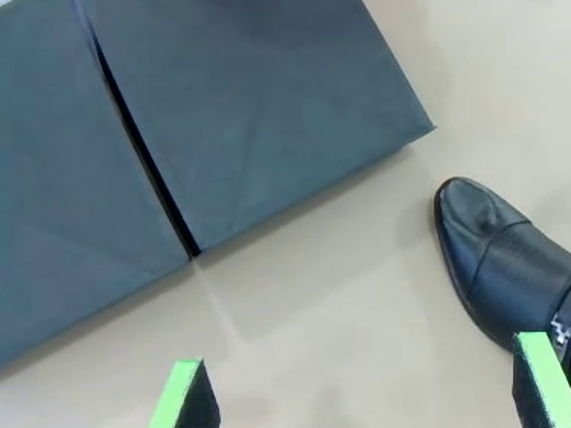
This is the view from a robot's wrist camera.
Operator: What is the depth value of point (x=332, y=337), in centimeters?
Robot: I'd estimate 43.4 centimeters.
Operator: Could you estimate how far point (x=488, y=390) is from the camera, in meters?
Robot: I'd say 0.423 meters.
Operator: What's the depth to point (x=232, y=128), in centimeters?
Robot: The depth is 40.9 centimeters.
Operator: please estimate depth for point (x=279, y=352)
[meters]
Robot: Close to 0.428 meters.
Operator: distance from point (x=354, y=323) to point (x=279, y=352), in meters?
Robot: About 0.065 meters.
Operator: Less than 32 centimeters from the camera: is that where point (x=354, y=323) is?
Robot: no
